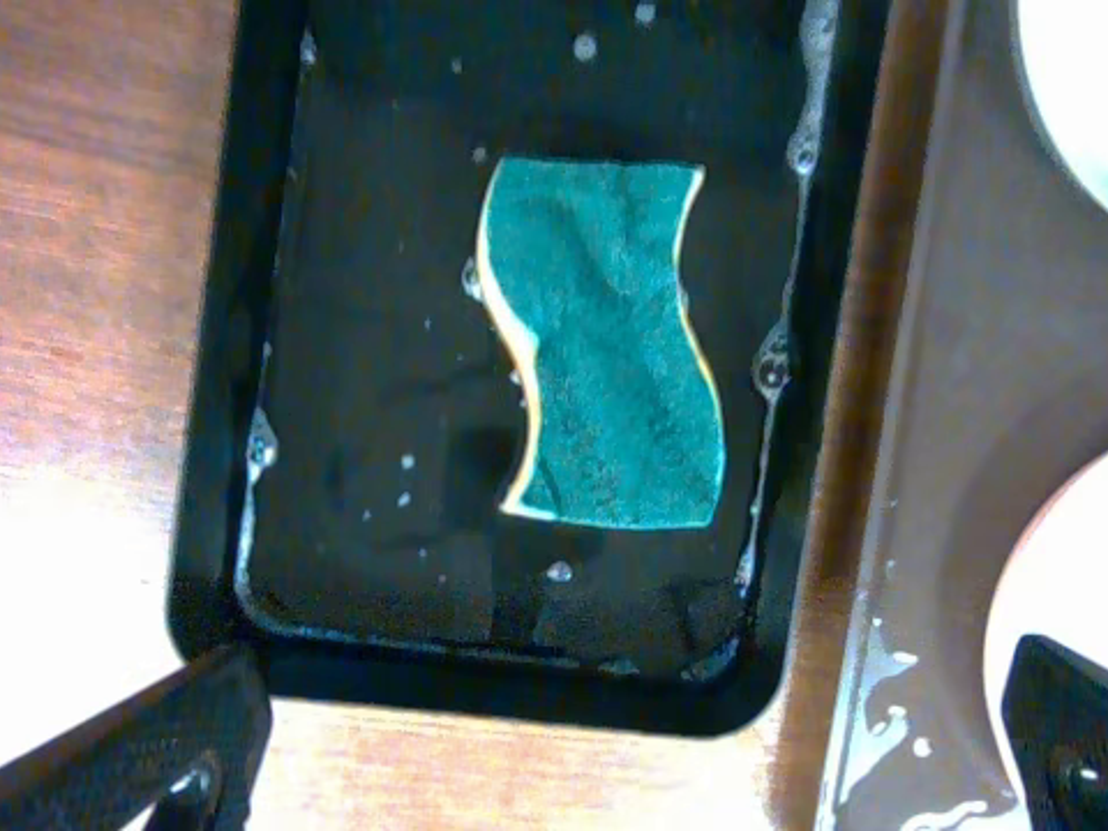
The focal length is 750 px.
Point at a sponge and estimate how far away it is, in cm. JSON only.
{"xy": [601, 342], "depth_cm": 25.7}
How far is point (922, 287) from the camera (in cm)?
27.3
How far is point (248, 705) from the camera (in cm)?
9.0
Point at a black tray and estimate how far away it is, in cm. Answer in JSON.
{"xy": [363, 543], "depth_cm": 25.8}
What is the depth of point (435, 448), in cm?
25.8
